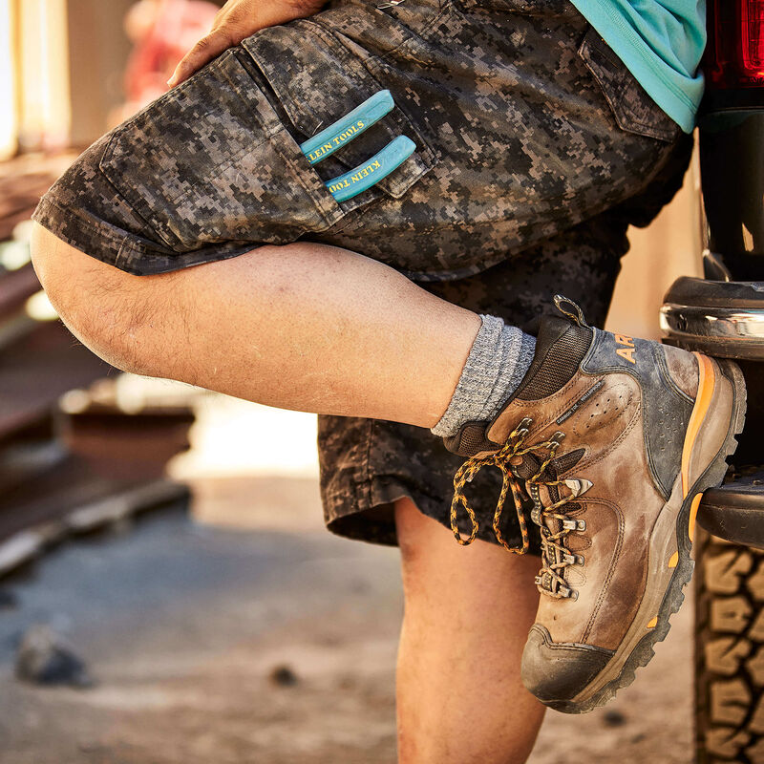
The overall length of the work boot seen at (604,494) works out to 0.31m.
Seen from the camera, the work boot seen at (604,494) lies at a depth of 1.25m.
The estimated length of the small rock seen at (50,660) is 0.11m.
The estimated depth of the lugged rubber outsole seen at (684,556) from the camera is 1.27m.
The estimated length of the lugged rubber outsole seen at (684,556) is 0.31m.
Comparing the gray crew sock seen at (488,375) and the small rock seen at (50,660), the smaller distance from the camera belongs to the gray crew sock.
